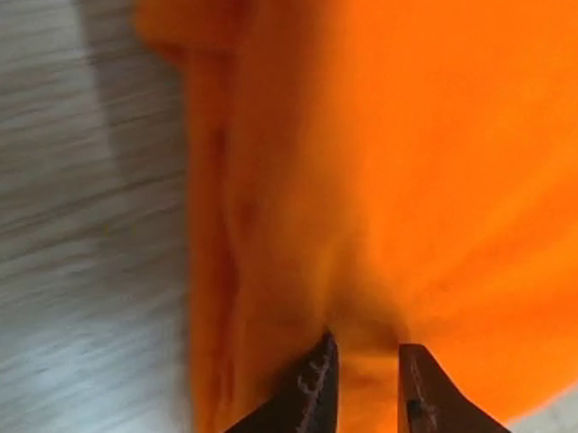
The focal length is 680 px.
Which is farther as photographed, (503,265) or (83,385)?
(503,265)

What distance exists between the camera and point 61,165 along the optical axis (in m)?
0.104

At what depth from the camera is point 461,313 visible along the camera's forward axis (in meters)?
0.162

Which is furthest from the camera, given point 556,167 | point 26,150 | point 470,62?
point 556,167

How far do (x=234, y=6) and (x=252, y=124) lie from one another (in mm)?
18

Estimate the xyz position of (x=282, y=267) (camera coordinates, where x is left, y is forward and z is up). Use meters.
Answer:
(0.001, 0.122, -0.009)

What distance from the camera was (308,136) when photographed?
0.111 meters

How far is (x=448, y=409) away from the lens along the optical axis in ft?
0.321

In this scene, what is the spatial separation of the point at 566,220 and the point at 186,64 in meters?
0.108

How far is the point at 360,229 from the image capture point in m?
0.126

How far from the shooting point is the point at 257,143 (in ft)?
0.366

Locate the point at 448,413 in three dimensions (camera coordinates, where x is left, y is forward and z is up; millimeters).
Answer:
(-23, 96, -29)

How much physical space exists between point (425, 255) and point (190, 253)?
0.050 meters

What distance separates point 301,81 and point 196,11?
1.8 cm

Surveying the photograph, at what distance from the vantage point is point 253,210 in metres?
0.118

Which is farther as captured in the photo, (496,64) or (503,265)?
(503,265)

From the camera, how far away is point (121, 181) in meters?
0.110

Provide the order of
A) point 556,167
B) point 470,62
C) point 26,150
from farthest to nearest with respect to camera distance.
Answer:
point 556,167
point 470,62
point 26,150

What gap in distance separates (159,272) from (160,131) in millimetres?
27

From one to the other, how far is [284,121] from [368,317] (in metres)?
0.054

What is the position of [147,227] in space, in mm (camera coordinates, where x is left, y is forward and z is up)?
(23, 117, -2)

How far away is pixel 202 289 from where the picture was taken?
0.126 meters

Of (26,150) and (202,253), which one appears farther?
(202,253)
